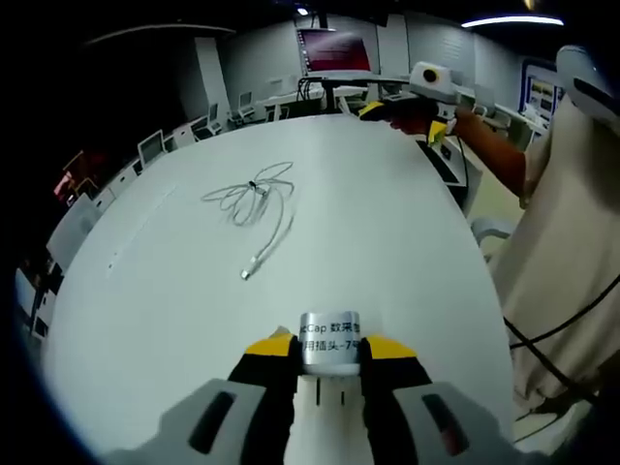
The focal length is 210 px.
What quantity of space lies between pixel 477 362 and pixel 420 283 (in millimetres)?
93

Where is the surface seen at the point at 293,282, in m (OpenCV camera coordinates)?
(-0.030, 0.040, 0.188)

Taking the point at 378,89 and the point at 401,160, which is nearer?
the point at 401,160

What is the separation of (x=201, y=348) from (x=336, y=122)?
632mm

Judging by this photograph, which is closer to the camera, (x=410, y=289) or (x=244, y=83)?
(x=410, y=289)

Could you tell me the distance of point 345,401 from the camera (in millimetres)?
111

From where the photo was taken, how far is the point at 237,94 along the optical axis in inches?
127.37

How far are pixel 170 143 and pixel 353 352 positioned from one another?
9.819ft

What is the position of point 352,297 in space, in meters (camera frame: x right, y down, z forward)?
(0.023, 0.050, 0.170)

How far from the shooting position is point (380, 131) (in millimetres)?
460

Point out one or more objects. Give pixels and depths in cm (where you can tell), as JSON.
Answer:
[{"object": "loosely coiled cable", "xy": [255, 193]}, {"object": "big white tabletop", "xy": [387, 252], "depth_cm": 19.9}, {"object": "charger adapter", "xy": [328, 342], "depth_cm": 9.6}]

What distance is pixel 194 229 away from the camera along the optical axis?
27.0cm

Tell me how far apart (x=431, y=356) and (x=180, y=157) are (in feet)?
3.107

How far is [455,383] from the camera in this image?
102 millimetres

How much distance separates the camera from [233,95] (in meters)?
3.242

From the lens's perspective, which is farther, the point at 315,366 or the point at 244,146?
the point at 244,146

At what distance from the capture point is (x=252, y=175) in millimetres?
358

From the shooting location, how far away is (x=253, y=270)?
203 millimetres
